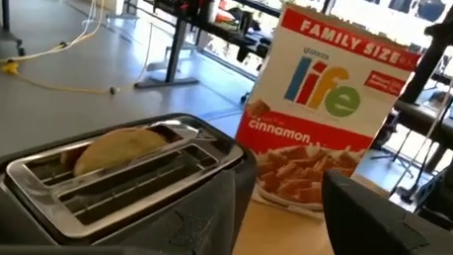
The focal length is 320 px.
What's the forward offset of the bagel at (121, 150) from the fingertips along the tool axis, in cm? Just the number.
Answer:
16.0
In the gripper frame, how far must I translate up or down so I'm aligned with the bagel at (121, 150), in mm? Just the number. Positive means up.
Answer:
-61
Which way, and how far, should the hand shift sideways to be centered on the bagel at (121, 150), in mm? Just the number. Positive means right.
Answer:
-122
